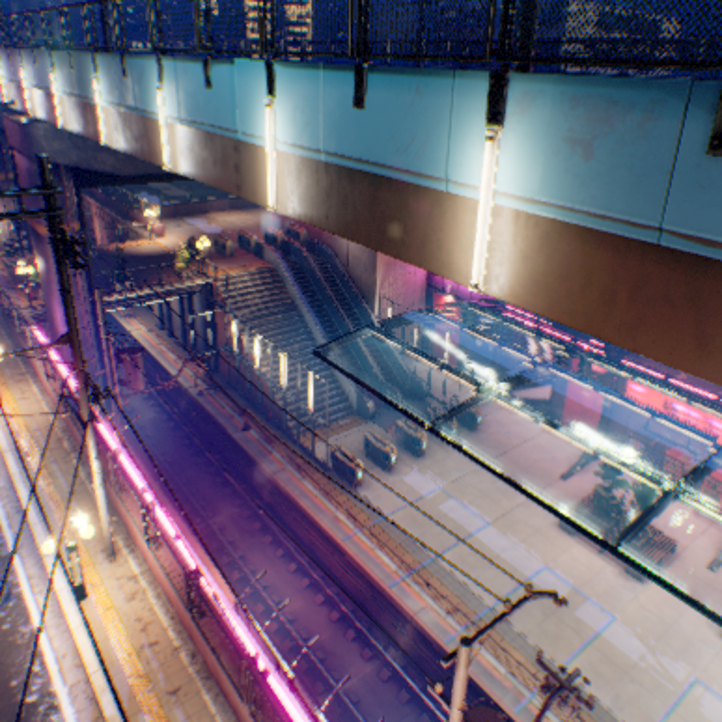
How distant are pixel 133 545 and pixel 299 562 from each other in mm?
10363

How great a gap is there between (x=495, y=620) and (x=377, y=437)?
63.6 feet

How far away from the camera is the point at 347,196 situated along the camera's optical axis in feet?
29.6

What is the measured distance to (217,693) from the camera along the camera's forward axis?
12810 mm

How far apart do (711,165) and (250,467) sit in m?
27.9

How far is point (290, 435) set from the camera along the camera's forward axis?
103 ft

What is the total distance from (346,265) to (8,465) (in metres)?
23.7

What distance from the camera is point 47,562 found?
15922 mm

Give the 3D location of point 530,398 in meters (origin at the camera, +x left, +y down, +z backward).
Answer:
(-9.94, 2.04, -34.33)

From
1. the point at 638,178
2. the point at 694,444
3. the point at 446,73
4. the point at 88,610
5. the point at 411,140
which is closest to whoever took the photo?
the point at 638,178

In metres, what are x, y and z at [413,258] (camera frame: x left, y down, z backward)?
(-0.75, -1.45, -8.18)

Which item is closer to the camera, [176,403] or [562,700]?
[562,700]

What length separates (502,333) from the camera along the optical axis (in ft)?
114

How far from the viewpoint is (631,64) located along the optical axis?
16.2 ft

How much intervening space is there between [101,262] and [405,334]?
19491mm

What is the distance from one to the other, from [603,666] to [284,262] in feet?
86.9

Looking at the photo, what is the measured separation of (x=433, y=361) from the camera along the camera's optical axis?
24.3 m

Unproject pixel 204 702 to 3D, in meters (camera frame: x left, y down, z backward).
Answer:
(3.07, 6.75, -12.67)

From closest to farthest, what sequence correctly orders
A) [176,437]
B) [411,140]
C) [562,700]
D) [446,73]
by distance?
1. [446,73]
2. [411,140]
3. [562,700]
4. [176,437]

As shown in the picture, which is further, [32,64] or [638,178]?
[32,64]

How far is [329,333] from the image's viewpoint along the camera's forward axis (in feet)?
120

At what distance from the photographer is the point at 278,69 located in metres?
9.58

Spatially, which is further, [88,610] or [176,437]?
[176,437]
